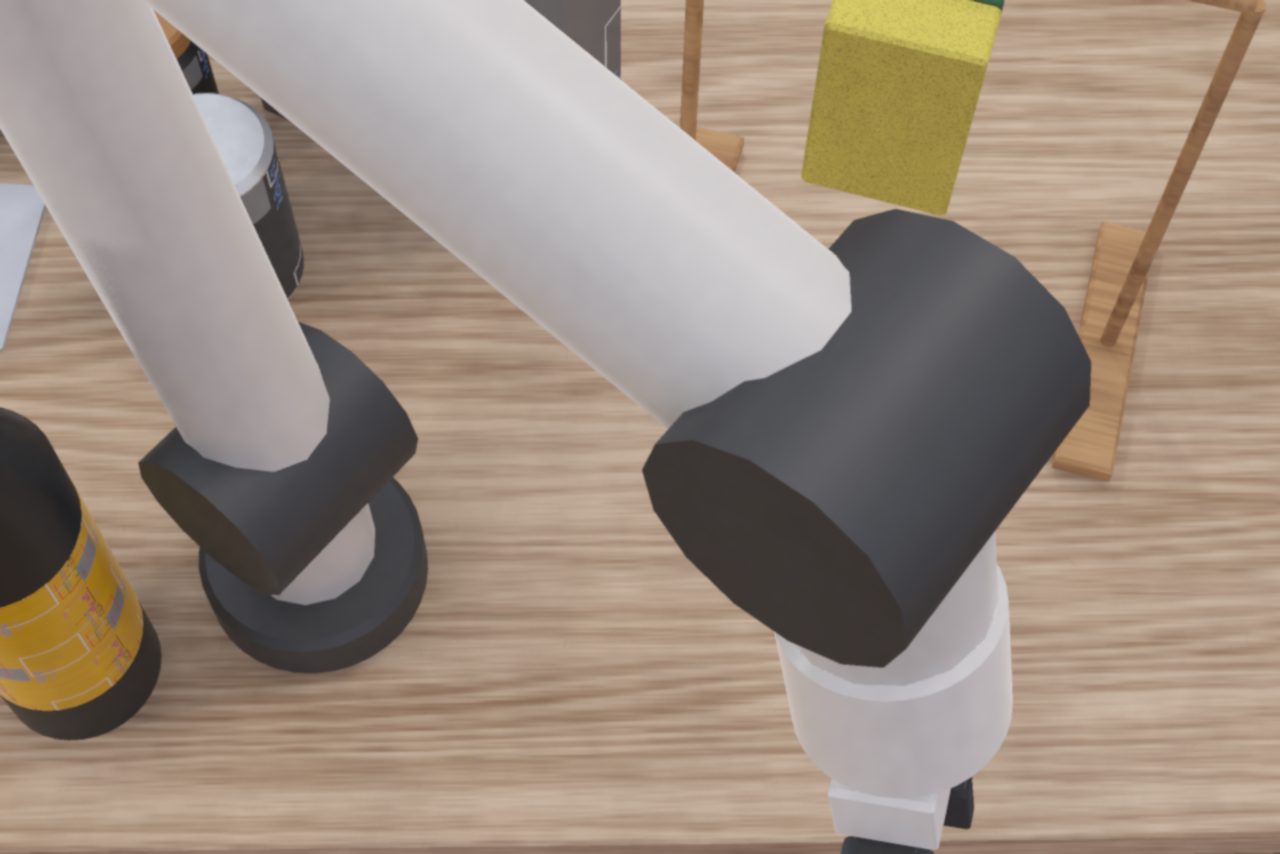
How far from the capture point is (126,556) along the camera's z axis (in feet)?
2.945

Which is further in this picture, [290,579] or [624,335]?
[290,579]

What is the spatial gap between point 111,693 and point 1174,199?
1.801 ft

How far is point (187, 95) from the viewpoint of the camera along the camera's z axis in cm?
62.2

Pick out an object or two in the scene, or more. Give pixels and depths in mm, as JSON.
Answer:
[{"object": "sponge", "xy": [898, 97], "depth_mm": 783}]

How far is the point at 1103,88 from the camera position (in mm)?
1059

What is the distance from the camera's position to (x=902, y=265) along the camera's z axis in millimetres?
454

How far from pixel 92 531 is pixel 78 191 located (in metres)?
0.197

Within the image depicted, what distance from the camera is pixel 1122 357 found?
0.950 meters

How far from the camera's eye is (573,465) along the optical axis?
927 mm

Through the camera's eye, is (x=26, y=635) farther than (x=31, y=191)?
No

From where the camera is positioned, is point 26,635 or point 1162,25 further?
point 1162,25

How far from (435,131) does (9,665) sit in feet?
1.410

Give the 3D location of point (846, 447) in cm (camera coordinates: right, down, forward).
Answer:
(4.9, 0.5, 42.6)

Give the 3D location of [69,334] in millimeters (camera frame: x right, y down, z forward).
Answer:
(-309, -50, 964)

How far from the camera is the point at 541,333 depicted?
96.7 centimetres

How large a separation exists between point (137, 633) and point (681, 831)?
269 millimetres

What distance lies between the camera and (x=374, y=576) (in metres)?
0.855
